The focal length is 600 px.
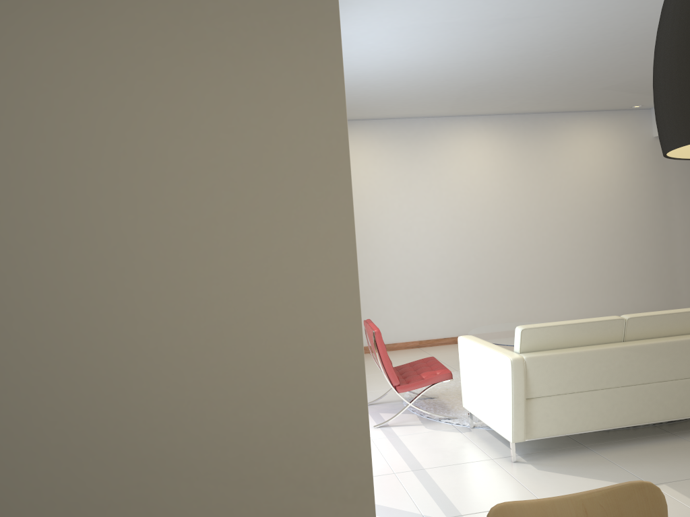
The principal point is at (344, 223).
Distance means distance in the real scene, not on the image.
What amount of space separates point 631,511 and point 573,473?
2.45 m

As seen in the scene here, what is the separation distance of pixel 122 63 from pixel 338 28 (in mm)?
779

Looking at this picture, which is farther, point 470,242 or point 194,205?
point 470,242

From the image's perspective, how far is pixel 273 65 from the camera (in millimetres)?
2159

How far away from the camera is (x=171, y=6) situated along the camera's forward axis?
2103 mm

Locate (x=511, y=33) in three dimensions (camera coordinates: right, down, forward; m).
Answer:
(1.38, -1.58, 4.95)

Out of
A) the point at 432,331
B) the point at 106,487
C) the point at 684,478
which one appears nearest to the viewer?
the point at 106,487

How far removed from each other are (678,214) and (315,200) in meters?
8.52

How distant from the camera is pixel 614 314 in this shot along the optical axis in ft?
28.7

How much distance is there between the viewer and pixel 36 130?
2014 mm

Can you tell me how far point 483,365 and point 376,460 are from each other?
1.03m

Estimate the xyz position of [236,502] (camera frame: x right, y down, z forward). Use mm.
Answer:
(-378, 978, 2087)

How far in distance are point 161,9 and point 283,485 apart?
5.70 feet

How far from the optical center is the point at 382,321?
815cm

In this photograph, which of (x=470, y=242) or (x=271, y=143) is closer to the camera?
(x=271, y=143)

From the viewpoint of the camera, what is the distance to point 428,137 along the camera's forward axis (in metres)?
8.35

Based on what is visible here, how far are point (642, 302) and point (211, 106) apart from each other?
8.46 m

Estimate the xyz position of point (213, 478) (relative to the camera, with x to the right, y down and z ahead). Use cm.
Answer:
(-46, 89, 208)

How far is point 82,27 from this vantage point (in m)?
2.05

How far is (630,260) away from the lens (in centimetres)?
882

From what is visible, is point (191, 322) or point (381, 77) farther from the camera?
point (381, 77)

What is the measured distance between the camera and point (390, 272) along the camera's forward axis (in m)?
8.19

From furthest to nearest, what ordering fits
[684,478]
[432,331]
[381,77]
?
[432,331] > [381,77] > [684,478]
